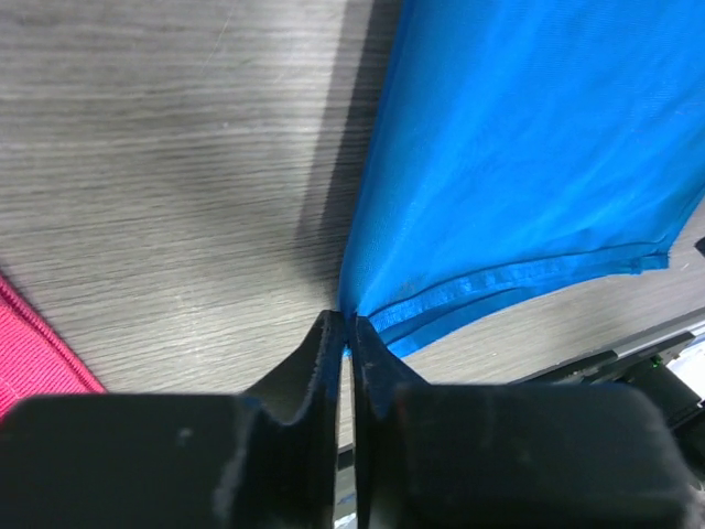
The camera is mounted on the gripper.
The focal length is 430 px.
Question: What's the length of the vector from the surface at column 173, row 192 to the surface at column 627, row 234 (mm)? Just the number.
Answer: 247

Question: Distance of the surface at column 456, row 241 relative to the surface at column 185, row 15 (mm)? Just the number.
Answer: 125

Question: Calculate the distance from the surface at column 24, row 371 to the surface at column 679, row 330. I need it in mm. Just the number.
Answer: 613

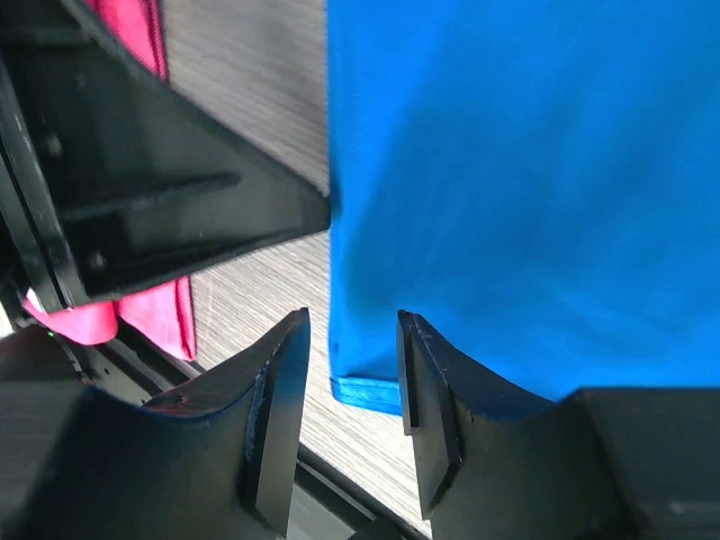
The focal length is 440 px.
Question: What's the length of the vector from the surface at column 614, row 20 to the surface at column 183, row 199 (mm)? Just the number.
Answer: 121

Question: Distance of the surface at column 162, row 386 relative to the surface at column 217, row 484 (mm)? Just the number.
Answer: 277

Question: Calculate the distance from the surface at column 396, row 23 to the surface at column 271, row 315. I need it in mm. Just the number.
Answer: 142

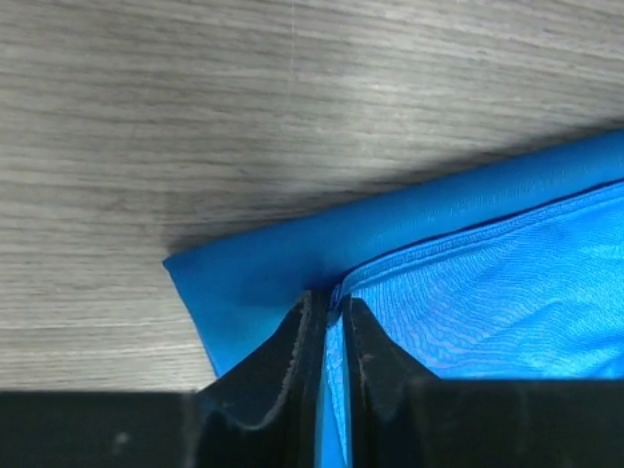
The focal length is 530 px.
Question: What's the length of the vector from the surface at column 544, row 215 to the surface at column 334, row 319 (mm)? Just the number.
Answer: 74

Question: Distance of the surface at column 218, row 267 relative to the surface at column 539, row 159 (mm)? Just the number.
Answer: 100

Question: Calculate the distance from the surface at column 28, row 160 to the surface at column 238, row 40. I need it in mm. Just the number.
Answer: 56

